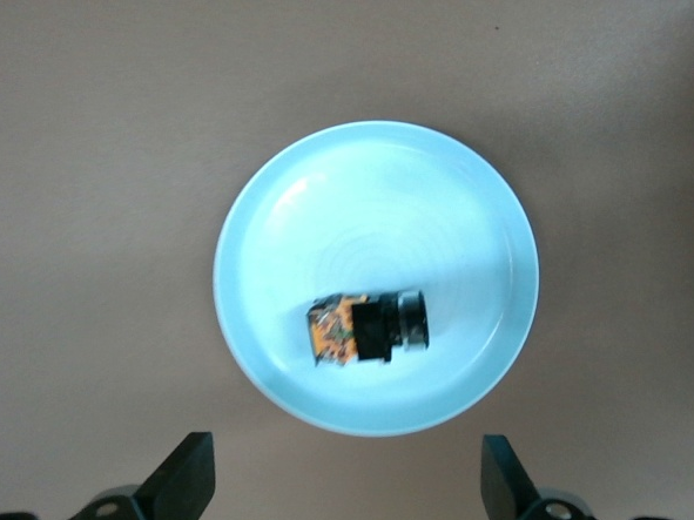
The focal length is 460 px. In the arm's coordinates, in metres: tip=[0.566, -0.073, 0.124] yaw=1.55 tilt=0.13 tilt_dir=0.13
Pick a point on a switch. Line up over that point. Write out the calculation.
Switch: pixel (368, 329)
Spot straight below the gripper: (354, 360)
Offset right in the picture ≈ 0.008 m
Offset up in the picture ≈ 0.019 m
Picture right, in the arm's axes = (cos(yaw), sin(yaw)) = (cos(1.55), sin(1.55)) = (0.021, 1.000)
Picture up, in the arm's axes = (-sin(yaw), cos(yaw)) = (-1.000, 0.021)
Move = offset right × picture right + offset up × picture up = 0.008 × (0.021, 1.000) + 0.019 × (-1.000, 0.021) = (-0.019, 0.008) m
Goal = tip + move = (0.566, -0.073) + (-0.019, 0.008) = (0.547, -0.065) m
Length of the move = √((-0.019)² + 0.008²) = 0.021 m
Already lined up (within 0.02 m)? 0.021 ≥ 0.02, so no
